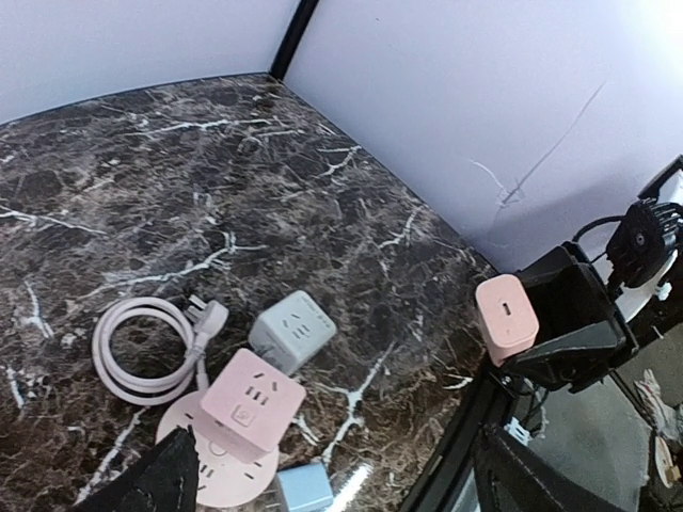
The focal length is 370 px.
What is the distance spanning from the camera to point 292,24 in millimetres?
730

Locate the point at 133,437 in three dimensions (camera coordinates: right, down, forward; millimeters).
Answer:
(-166, 151, 250)

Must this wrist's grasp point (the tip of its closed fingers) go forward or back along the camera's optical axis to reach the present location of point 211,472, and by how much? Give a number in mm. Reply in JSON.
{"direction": "forward", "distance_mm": 147}

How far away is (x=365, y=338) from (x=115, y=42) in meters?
0.593

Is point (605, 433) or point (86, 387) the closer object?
point (86, 387)

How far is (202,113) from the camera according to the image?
0.563 meters

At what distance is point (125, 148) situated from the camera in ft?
1.446

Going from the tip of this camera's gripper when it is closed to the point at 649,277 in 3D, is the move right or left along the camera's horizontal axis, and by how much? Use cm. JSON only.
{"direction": "right", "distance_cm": 19.4}

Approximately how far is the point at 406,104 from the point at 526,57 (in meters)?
0.268

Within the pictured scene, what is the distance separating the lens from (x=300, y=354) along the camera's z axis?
1.017 ft

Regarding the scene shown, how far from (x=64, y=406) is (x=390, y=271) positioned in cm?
43.2

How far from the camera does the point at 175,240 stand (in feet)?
1.286

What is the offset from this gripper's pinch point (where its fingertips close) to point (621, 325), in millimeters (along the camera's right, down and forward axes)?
(193, -8, 99)

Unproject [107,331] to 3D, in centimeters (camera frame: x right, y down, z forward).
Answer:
(-20.3, 6.6, 28.3)

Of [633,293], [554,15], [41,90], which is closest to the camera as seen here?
[633,293]

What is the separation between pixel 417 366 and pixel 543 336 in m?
0.212

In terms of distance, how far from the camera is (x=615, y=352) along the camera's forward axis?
181mm

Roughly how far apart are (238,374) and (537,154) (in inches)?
24.68

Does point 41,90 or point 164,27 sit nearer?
point 41,90

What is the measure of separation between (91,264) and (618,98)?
80.5cm

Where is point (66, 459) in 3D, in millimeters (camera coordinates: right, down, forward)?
(-215, 163, 210)

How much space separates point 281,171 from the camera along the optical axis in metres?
0.553

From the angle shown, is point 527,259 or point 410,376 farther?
point 527,259

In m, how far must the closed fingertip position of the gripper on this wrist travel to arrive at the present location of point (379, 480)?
0.283

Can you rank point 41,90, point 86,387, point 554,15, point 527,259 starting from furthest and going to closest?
point 527,259 > point 554,15 > point 41,90 > point 86,387

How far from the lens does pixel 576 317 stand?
0.703ft

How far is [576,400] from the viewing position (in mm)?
515
